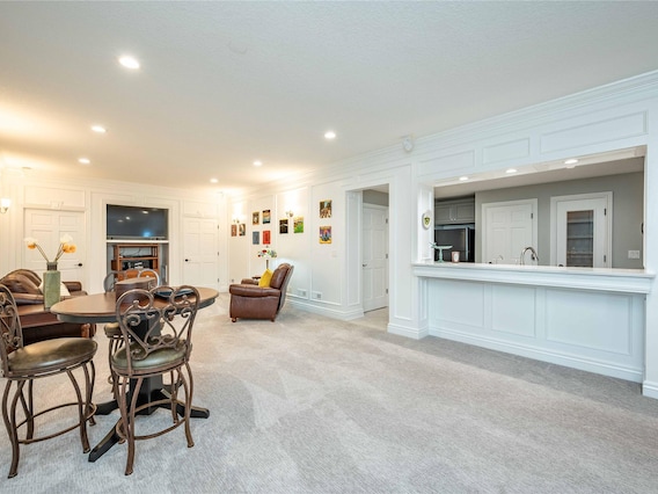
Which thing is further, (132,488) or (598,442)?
(598,442)

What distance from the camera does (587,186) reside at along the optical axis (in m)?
5.29

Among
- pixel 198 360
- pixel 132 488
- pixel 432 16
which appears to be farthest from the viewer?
pixel 198 360

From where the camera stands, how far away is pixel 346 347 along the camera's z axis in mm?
3924

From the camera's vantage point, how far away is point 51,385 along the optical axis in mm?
2822

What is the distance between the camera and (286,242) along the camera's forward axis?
258 inches

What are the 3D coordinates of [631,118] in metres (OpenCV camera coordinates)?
(2.66, -1.13, 2.83)

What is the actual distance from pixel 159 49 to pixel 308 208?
3.89m

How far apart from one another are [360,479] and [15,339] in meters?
2.20

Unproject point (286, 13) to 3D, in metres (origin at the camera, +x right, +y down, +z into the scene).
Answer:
(-0.26, -1.44, 1.95)

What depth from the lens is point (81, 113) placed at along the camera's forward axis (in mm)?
3322

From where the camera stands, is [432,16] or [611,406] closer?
[432,16]

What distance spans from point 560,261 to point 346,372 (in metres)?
4.62

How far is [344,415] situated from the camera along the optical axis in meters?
2.37

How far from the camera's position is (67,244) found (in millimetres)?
2463

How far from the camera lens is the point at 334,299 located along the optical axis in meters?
5.55

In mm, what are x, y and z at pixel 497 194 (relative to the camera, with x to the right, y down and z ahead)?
(3323, -1043, 6316)

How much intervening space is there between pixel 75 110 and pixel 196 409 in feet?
10.6

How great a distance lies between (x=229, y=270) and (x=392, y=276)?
5324mm

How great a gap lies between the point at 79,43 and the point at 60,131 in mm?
2298

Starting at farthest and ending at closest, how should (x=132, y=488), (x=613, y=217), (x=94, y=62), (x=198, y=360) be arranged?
(x=613, y=217) → (x=198, y=360) → (x=94, y=62) → (x=132, y=488)

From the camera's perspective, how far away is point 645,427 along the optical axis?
7.41 ft

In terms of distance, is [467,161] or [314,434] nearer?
[314,434]
